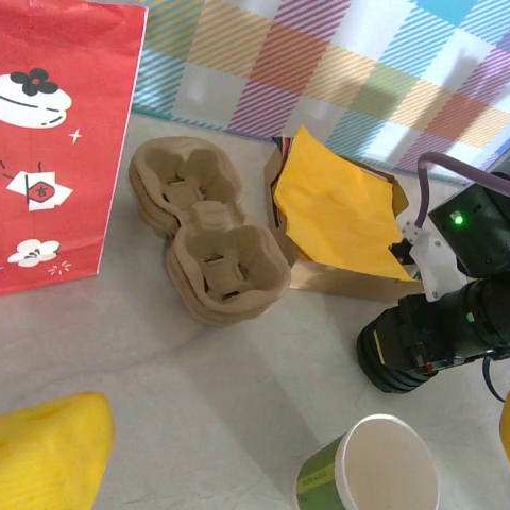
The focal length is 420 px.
Q: From where the fingers are now, what move reaches the bag at column 54, row 63? Give all three directions.
A: It's 13.3 centimeters to the left, 6.8 centimeters up and 17.6 centimeters forward.
Q: I want to know how far the brown pulp cup carrier at column 226, row 265 is from the camera.
A: I'd estimate 44.4 centimeters.
Q: Compute the lateral displacement of the brown pulp cup carrier at column 226, row 265 from the center of the fingertips.
A: It comes to 8.0 centimeters to the left.
